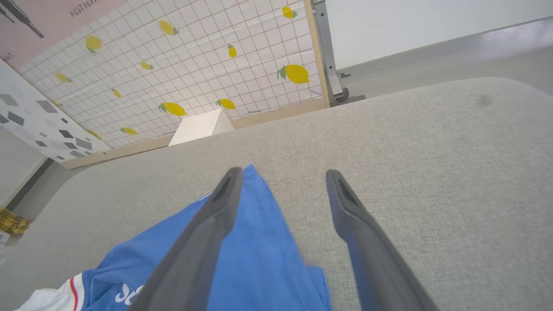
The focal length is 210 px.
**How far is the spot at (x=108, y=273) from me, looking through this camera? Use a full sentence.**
Along the camera's viewing axis, the spot at (x=108, y=273) is 27.0 centimeters out.

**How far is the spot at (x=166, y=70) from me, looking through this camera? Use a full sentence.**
Along the camera's viewing axis, the spot at (x=166, y=70) is 86.1 centimeters out.

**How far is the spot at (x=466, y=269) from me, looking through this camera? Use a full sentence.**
Along the camera's viewing axis, the spot at (x=466, y=269) is 18.3 centimeters out.

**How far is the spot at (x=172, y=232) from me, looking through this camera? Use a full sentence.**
Along the camera's viewing axis, the spot at (x=172, y=232) is 29.2 centimeters out.

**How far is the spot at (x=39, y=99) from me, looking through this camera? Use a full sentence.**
Along the camera's viewing axis, the spot at (x=39, y=99) is 99.2 centimeters out.

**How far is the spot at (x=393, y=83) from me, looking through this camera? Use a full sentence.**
Along the camera's viewing axis, the spot at (x=393, y=83) is 91.5 centimeters out.

